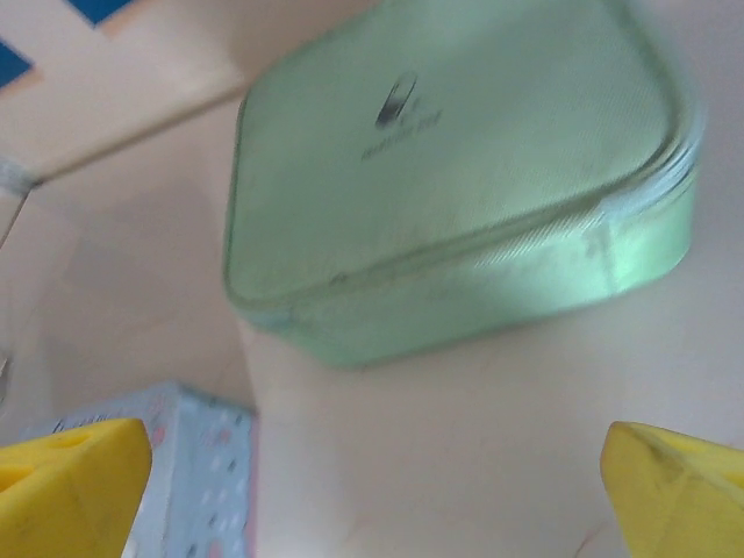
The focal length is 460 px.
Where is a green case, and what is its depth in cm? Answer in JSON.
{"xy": [464, 174], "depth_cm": 22.1}
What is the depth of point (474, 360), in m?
0.270
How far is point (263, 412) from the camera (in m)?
0.330
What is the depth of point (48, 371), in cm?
49.6
